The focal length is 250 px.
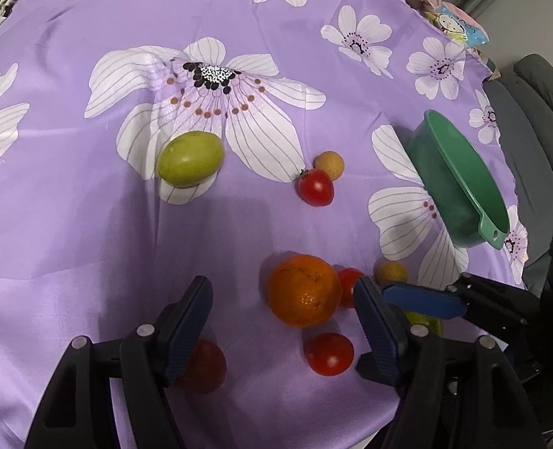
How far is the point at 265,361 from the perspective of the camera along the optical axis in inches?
5.13

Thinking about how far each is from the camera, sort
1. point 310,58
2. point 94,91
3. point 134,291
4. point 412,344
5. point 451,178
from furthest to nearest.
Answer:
point 310,58 → point 451,178 → point 94,91 → point 134,291 → point 412,344

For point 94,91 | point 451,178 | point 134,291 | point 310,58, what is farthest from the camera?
point 310,58

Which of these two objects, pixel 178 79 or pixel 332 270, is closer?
pixel 332 270

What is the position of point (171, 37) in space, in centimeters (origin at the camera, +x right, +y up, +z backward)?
(-13.5, 23.1, -22.7)

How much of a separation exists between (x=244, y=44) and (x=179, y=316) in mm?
345

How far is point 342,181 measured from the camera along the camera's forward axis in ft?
0.764

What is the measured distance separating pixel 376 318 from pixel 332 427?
3.97 inches

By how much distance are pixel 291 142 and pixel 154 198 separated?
0.136 m

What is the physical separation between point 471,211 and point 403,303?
0.492ft

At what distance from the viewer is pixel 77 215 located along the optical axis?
10.6 cm

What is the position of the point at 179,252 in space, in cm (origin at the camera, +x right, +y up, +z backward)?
(-5.7, -1.6, -13.8)

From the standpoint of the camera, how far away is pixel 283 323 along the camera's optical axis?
5.79 inches

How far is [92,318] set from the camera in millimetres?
83

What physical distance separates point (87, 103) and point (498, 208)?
1.724ft

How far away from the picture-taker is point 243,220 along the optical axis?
0.170 meters

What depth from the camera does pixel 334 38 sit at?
471 millimetres

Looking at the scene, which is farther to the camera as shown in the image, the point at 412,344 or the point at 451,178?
the point at 451,178

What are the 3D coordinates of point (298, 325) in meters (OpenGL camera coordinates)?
(0.012, -0.056, -0.130)

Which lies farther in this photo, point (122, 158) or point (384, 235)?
point (384, 235)

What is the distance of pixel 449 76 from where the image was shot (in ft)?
1.830

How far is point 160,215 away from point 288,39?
38.9 cm

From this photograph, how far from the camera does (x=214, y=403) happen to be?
105 mm
